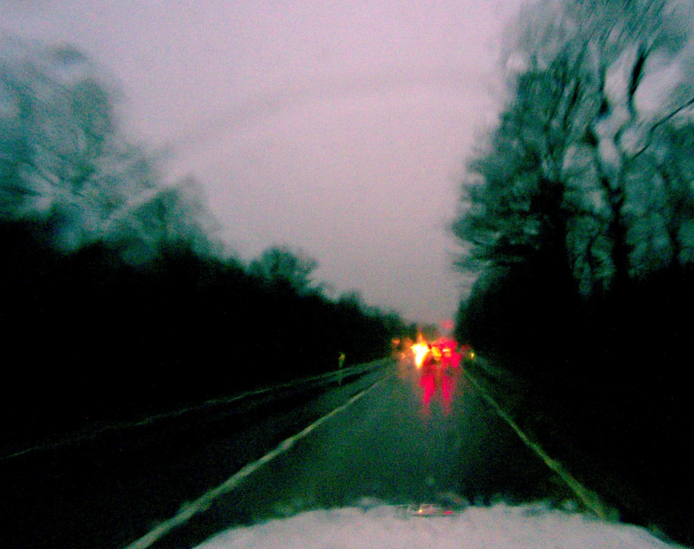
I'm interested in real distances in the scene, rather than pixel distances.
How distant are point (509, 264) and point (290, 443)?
90.3ft

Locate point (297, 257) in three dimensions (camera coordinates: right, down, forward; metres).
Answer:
(-4.23, -1.34, 41.08)

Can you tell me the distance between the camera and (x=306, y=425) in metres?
7.71

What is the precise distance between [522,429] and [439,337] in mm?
17601

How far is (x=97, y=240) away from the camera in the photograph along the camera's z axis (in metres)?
19.5

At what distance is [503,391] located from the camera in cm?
1229

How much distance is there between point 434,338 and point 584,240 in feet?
31.1

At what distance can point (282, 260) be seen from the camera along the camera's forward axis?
42.3m

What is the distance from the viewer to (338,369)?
30207 millimetres

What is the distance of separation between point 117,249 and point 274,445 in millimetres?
17166

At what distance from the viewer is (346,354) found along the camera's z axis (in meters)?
30.4

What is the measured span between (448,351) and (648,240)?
11.5m

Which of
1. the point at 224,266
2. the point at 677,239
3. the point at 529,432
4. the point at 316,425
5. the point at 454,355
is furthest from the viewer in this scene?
the point at 224,266

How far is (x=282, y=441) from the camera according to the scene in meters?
6.61

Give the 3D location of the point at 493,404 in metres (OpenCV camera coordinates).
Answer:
(3.62, 3.16, 9.97)

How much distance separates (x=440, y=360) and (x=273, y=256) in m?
22.9

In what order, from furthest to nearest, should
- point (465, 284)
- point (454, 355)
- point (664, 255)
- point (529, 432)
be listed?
1. point (465, 284)
2. point (454, 355)
3. point (664, 255)
4. point (529, 432)

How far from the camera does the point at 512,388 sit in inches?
531

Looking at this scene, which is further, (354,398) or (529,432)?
(354,398)

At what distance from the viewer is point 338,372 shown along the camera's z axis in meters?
30.0

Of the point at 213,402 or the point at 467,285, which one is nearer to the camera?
the point at 213,402

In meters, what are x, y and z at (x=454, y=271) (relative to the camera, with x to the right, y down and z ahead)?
(8.22, -0.24, 32.50)

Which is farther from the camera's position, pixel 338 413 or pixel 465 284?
pixel 465 284
